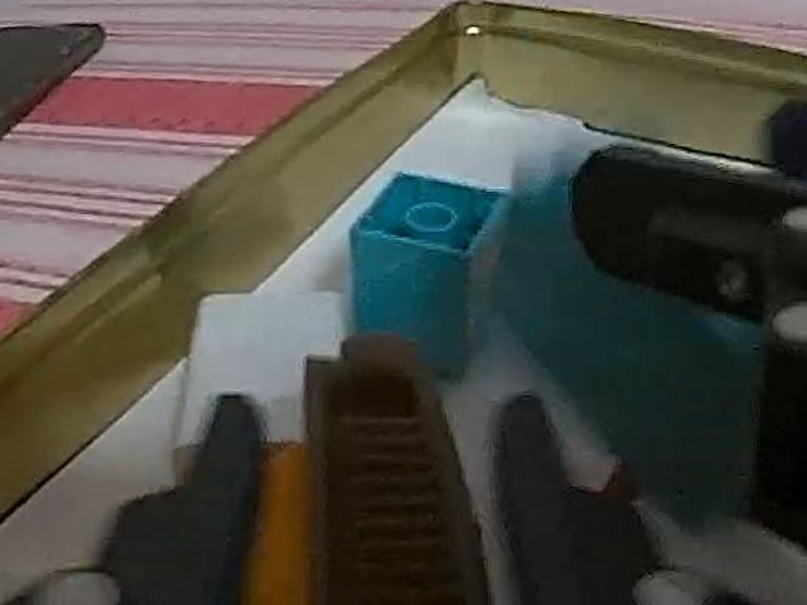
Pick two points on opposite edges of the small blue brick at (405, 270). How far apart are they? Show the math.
Real size ≈ 3.5 cm
Endpoints: (351, 260), (489, 287)
Size in the image = √((489 − 351)² + (287 − 260)²) = 141 px
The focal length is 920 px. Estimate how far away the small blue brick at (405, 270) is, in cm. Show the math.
Depth = focal length × real size / size in the image = 920 × 3.5 / 141 = 22.8 cm
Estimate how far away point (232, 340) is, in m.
0.220
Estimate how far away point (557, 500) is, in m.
0.096
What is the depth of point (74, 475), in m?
0.206
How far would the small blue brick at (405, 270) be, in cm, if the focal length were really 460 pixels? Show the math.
Depth = focal length × real size / size in the image = 460 × 3.5 / 141 = 11.4 cm
